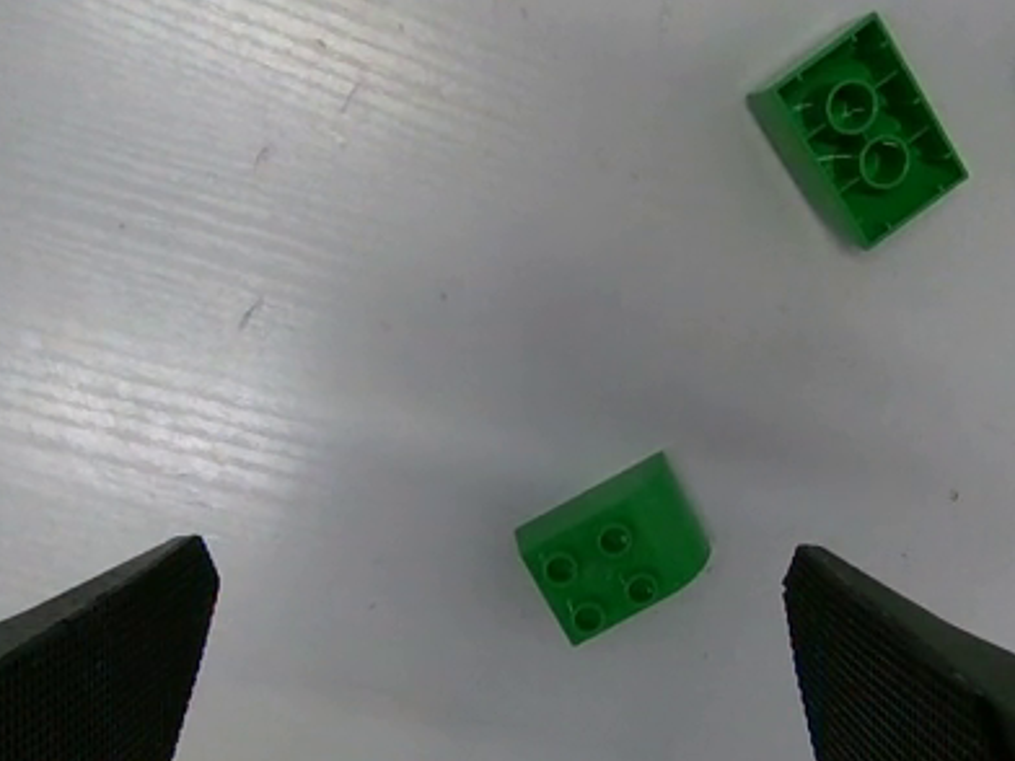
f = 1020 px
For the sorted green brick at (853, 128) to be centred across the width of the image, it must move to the left.
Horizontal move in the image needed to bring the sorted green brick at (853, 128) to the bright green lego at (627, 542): left.
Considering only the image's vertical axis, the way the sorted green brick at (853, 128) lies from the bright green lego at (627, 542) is up.
